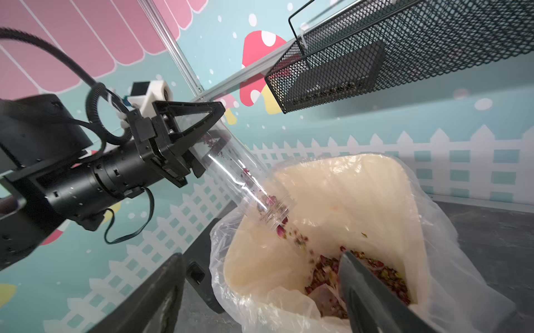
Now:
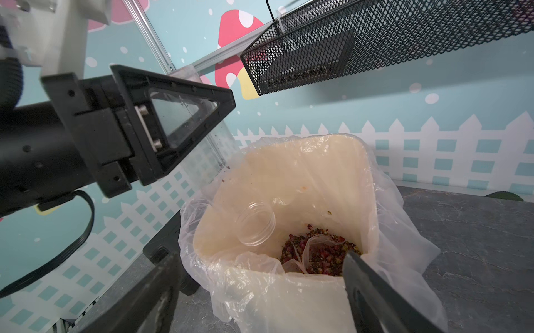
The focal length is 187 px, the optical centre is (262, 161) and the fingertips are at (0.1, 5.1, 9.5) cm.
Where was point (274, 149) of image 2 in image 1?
[301, 170]
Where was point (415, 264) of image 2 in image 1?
[481, 322]
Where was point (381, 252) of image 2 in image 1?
[436, 305]
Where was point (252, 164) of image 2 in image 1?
[279, 185]
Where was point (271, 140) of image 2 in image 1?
[297, 159]
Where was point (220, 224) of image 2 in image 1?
[249, 251]
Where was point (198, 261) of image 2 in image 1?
[229, 293]
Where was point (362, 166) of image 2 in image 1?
[403, 192]
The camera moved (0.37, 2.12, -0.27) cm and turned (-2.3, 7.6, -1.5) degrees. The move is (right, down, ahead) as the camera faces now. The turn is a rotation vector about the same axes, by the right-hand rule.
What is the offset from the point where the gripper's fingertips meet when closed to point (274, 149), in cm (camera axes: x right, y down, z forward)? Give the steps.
Same point in image 1: (301, 170)
Lens distortion: small, but non-square pixels can throw off triangulation
Depth ~ 33.3 cm
Right of the camera ~ 2.1 cm
Down from the camera ~ -1.9 cm
Offset = (right, down, depth) - fingertips = (2.1, -1.9, 33.3) - (0.1, 5.1, 9.5) = (2.0, -7.0, 23.8) cm
Between the fingers? no
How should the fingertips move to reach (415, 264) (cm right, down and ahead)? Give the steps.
Same point in image 1: (481, 322)
Lens distortion: small
Corrected for the turn = (481, 322) rotated by (2.3, -7.6, 1.5) degrees = (421, 295)
Shift in y = 295 - 264 = 31 px
Pixels from centre = 295 - 161 = 134 px
Depth = (focal length * move down - pixels from centre * move ahead) / shift = (187 * 2.12 - 134 * (-0.27)) / 31 = (396.44 - (-36.18)) / 31 = 432.62 / 31 = 14.0 cm
Right of the camera ~ 11.5 cm
Down from the camera ~ 7.3 cm
Offset = (right, down, depth) - fingertips = (11.5, 7.3, 14.0) - (0.1, 5.1, 9.5) = (11.4, 2.2, 4.5) cm
Between the fingers? no
